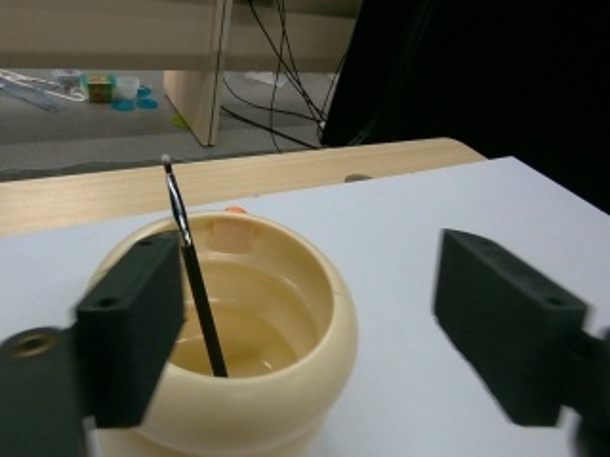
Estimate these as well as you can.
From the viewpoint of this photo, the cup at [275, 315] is 20.7 centimeters away.
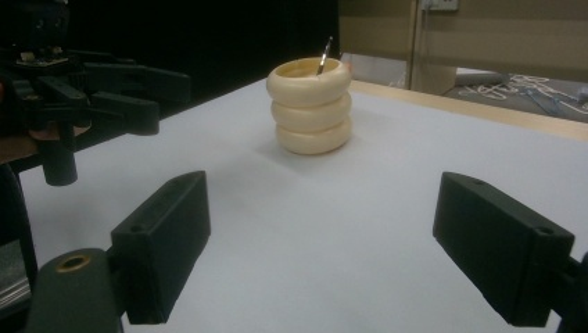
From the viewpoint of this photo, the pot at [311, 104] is 34.3 centimeters away.
